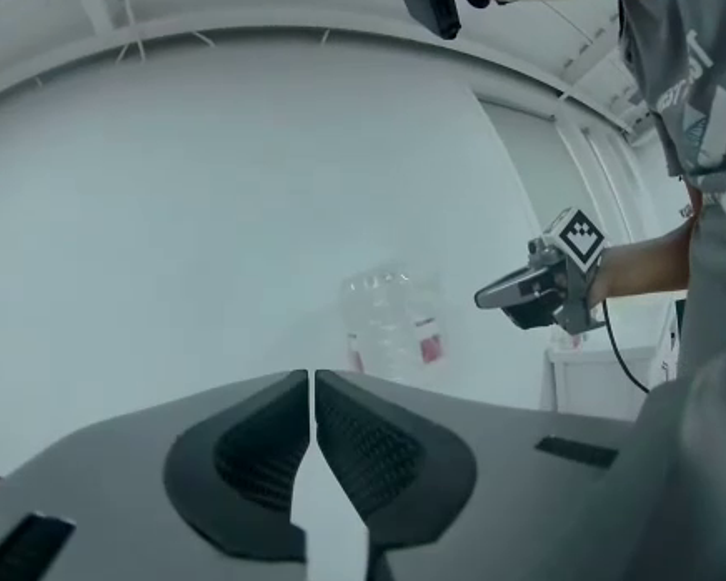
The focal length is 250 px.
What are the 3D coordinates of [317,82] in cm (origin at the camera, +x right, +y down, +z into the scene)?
(-17.6, -95.8, 90.2)

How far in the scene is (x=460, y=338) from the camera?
0.95m

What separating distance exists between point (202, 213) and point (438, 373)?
33.06 inches

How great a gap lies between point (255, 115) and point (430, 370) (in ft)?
3.50

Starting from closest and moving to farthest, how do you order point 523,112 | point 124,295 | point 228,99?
point 124,295 < point 228,99 < point 523,112

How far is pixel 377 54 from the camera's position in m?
1.07

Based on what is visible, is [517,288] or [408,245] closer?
[517,288]

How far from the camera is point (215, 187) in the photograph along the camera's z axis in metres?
0.71

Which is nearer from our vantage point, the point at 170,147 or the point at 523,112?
the point at 170,147

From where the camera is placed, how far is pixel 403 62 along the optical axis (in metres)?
1.13

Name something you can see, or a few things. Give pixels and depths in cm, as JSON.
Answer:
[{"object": "white wall", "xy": [167, 205], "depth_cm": 64.1}]

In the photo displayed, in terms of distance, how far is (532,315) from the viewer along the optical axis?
1.213 ft

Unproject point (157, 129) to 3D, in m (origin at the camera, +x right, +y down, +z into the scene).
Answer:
(-0.779, -0.610, 0.631)

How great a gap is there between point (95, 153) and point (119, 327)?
696 millimetres

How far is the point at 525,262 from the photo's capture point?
1.14 meters

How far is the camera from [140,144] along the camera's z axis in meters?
0.60

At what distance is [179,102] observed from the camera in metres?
0.67

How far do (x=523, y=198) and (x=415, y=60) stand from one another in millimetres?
1044
